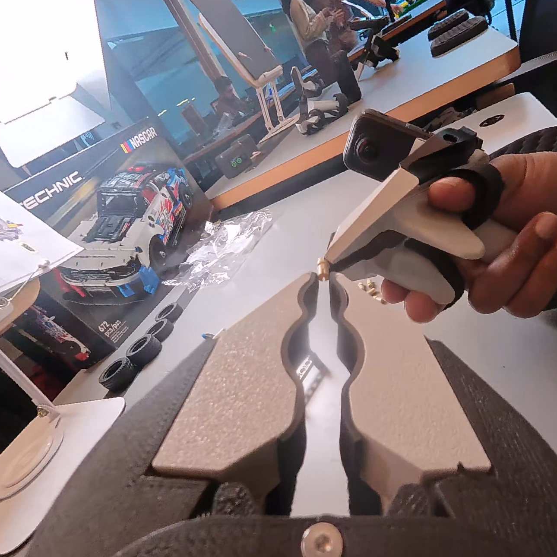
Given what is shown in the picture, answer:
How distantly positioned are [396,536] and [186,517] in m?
0.034

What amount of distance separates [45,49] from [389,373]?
30.45 inches

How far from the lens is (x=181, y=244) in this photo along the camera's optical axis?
749 millimetres

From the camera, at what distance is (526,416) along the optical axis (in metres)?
0.172

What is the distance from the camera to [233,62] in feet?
3.680

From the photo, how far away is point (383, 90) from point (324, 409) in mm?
820

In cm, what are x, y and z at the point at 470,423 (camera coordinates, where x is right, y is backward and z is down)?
(4.0, -6.5, 3.0)

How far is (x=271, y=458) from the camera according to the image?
2.60 inches

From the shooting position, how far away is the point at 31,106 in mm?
693

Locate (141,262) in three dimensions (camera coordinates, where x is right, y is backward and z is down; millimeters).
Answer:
(-239, -678, -24)

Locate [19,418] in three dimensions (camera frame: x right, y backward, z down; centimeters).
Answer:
(-102.9, -152.8, 58.2)

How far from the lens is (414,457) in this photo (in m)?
0.060

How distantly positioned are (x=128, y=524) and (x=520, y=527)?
63 millimetres

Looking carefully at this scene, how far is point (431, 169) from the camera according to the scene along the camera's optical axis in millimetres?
176

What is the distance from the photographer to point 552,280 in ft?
0.546

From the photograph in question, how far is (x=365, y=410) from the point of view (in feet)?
0.235
